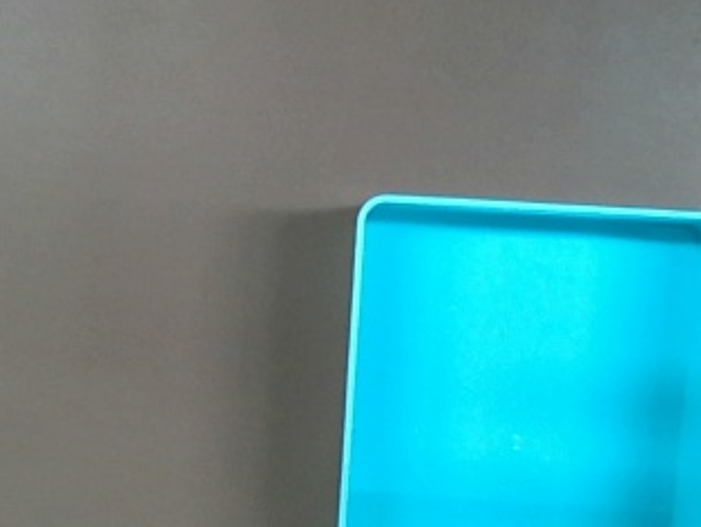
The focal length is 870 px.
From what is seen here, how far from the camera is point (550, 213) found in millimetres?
532

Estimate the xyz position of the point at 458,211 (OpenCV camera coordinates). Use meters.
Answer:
(0.063, -0.031, 0.515)

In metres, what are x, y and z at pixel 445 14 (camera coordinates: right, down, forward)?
(0.057, -0.151, 0.526)

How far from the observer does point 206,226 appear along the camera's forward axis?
532mm

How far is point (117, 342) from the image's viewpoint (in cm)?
53.9

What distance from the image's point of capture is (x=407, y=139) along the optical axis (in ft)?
1.753

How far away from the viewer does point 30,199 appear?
0.522 m

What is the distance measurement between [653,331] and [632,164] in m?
0.106

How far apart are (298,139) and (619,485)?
0.305 meters

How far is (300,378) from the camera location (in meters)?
0.552

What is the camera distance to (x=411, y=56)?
527mm

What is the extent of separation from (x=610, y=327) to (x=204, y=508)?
284mm

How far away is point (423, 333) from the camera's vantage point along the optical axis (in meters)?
0.552

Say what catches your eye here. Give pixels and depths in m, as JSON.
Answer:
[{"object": "empty turquoise bin", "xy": [568, 443], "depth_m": 0.573}]

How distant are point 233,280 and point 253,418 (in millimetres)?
91
